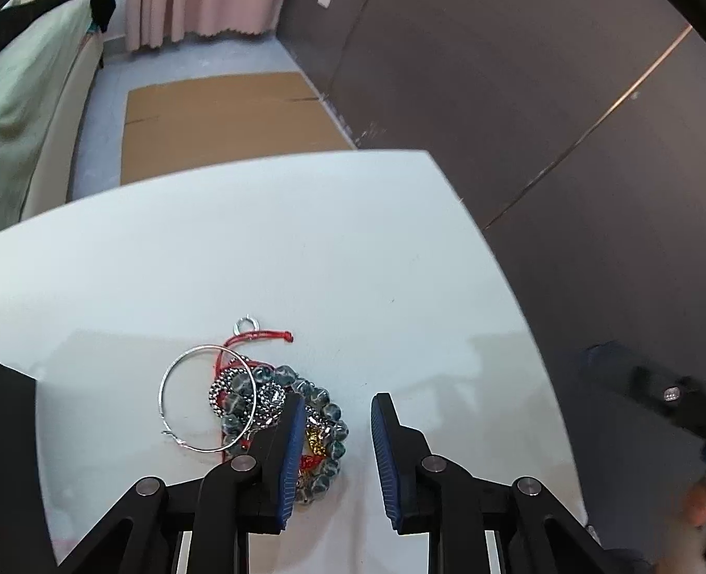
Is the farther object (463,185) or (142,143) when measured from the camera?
(142,143)

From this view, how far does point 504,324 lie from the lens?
215 mm

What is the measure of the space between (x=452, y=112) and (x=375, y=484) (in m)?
0.709

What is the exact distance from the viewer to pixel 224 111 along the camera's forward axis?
2.820 ft

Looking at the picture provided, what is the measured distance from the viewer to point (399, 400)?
0.166 metres

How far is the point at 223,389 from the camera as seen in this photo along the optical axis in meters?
0.134

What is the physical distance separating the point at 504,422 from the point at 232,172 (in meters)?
0.246

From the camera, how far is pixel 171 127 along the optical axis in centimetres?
76.7

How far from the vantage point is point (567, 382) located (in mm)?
505

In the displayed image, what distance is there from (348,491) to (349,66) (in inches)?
42.89

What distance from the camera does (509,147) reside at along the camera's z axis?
521 mm

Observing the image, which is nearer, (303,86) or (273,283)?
(273,283)

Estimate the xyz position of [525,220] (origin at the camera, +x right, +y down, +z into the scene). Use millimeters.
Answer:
(328, -133, 536)

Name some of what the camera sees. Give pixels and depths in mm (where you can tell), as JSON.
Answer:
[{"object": "thin silver hoop", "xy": [168, 395]}, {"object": "silver bead chain", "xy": [230, 390]}, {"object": "grey bead bracelet", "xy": [334, 427]}, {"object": "white table", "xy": [282, 250], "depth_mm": 183}, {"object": "small silver ring", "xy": [238, 325]}]

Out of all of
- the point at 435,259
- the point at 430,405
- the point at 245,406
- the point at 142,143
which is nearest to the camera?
the point at 245,406

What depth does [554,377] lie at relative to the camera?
0.533 metres

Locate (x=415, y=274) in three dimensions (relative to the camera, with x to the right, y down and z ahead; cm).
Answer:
(4.1, -0.8, 20.6)

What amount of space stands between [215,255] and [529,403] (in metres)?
0.229
